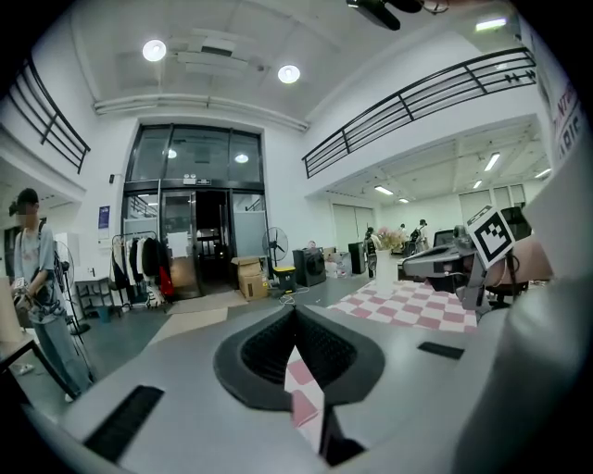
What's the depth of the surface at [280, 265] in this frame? 3.43 meters
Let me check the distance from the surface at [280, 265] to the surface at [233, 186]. 2.31 meters
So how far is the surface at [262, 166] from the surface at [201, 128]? 2.11 meters
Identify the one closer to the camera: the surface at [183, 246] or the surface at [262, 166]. The surface at [183, 246]
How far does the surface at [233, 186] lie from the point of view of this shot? 3.25 meters
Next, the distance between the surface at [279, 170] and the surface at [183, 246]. 3.08 meters
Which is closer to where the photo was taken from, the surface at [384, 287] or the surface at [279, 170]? The surface at [384, 287]
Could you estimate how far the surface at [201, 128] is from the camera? 2.86 meters
